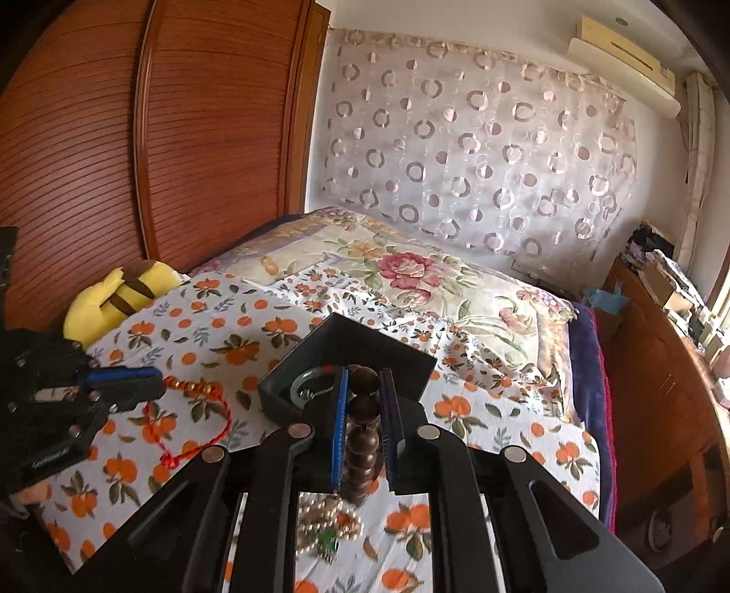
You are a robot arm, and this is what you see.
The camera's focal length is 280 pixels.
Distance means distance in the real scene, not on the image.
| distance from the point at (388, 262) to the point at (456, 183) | 1.04 metres |
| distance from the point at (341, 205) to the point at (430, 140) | 0.89 metres |
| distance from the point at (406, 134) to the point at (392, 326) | 1.55 metres |
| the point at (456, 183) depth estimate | 1.71 metres |
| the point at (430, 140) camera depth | 1.63 metres |
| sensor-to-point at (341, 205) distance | 2.16 metres |
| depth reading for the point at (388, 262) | 1.11 metres |
